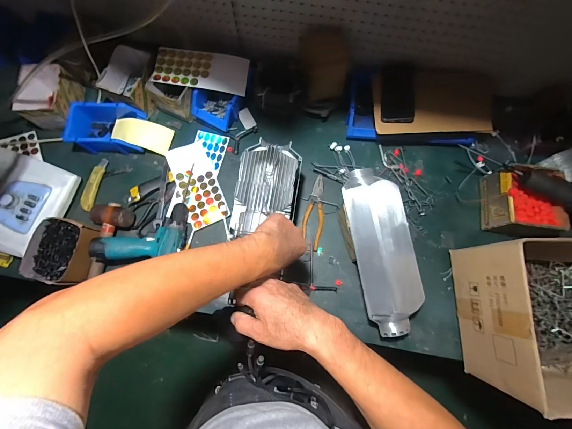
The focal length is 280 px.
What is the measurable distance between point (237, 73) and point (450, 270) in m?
0.754

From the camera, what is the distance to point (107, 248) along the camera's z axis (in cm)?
63.4

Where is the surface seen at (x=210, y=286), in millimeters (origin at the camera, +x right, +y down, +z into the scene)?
(-85, 81, 310)

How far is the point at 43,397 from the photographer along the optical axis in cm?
17.9

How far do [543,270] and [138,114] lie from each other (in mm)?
1111

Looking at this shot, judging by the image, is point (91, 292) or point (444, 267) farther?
point (444, 267)

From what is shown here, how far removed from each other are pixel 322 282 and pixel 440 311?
293 mm

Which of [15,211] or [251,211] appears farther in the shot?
[15,211]

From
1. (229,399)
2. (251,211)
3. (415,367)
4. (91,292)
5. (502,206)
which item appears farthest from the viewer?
(415,367)

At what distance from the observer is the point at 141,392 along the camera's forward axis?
1203 mm

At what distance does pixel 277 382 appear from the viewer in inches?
19.94

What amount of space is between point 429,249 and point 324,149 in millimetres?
386

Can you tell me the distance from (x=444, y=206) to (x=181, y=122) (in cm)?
77.5

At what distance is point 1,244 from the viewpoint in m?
0.677

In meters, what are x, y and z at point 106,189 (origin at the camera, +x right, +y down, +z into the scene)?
(-0.485, -0.068, 0.744)

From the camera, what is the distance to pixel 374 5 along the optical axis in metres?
0.629

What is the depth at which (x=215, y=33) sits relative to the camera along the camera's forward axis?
77.8cm

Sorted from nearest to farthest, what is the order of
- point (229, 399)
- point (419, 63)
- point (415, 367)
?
point (229, 399) → point (419, 63) → point (415, 367)

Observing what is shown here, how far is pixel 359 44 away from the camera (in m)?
0.714

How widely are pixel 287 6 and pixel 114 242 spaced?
2.299ft

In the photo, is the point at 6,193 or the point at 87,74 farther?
the point at 87,74

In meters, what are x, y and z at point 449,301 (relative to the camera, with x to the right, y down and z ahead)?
(0.404, 0.214, 0.678)

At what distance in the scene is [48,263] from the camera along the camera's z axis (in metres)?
0.642
